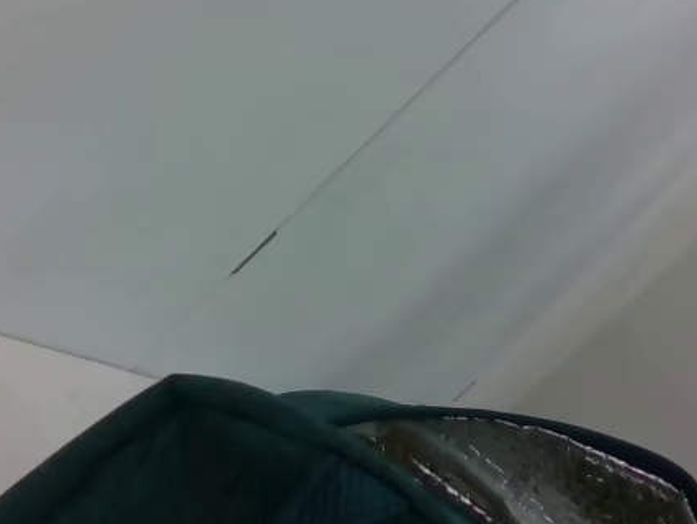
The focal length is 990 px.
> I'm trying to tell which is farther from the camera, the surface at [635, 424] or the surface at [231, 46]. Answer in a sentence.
The surface at [635, 424] is more distant.
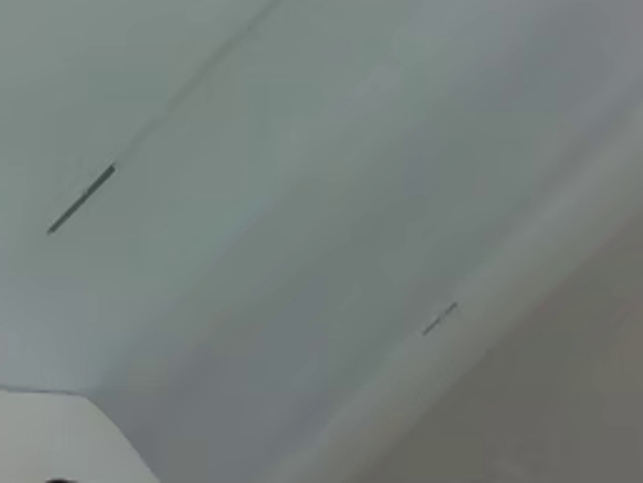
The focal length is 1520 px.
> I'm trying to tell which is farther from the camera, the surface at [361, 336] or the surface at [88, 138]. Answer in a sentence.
The surface at [361, 336] is more distant.
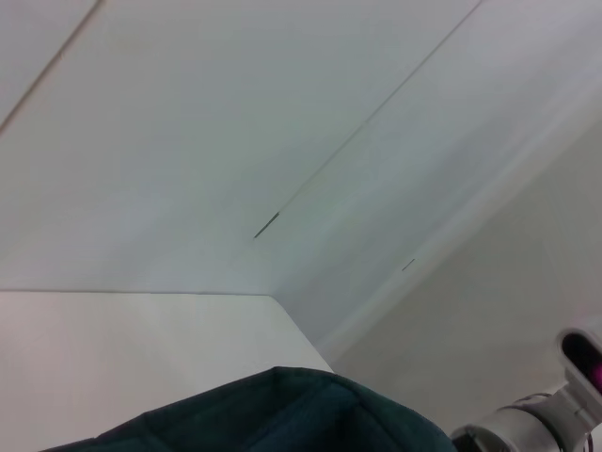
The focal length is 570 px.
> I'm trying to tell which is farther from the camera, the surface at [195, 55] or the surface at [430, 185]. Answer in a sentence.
The surface at [430, 185] is more distant.
